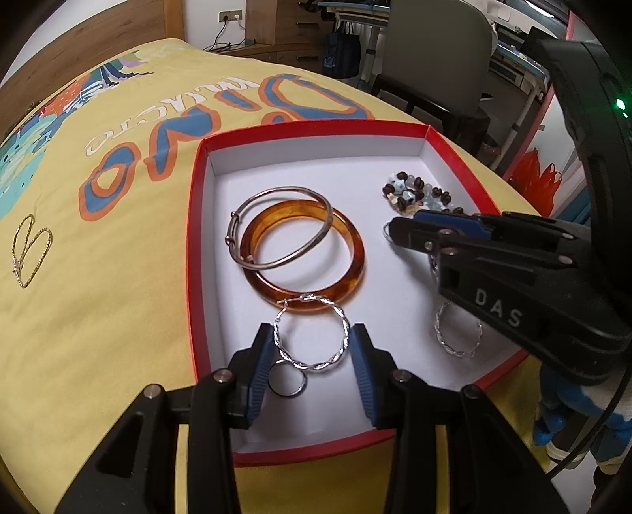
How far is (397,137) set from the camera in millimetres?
190

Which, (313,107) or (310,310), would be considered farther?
(313,107)

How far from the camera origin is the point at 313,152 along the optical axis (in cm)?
18.8

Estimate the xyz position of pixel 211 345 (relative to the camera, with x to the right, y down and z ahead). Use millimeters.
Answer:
(-48, 37, 104)

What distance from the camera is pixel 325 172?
187 millimetres

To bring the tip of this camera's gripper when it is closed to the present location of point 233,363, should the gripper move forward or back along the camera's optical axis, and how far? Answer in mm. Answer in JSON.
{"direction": "back", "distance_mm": 44}

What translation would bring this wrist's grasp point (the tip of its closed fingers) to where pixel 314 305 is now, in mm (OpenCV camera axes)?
(1, -13, 1)

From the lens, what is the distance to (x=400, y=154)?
0.673ft

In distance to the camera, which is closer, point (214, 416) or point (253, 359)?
point (214, 416)

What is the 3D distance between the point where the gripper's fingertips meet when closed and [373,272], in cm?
5.3

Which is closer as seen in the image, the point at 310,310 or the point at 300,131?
the point at 310,310

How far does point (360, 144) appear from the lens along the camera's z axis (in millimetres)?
191

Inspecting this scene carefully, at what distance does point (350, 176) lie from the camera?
0.19 m

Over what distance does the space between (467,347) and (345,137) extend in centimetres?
18.6

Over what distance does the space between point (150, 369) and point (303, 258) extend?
4.46 inches

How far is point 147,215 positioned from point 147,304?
0.07m

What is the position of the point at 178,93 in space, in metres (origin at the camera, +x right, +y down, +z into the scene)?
(-0.229, -0.295, 0.288)

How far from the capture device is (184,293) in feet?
0.42

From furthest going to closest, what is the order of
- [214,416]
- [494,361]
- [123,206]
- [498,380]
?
[123,206]
[494,361]
[498,380]
[214,416]

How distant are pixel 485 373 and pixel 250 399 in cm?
13.6

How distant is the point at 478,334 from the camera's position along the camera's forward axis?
0.433ft

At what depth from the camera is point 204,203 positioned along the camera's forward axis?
5.53 inches

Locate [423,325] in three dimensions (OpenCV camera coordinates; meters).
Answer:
(0.068, 0.036, 0.134)

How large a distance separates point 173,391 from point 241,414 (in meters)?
0.03

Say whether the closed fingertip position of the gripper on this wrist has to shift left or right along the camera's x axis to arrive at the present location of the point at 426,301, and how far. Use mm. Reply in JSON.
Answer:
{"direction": "right", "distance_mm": 73}

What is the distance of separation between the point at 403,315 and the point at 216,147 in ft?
0.58

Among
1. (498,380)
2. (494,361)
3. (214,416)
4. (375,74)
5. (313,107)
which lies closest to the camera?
(214,416)
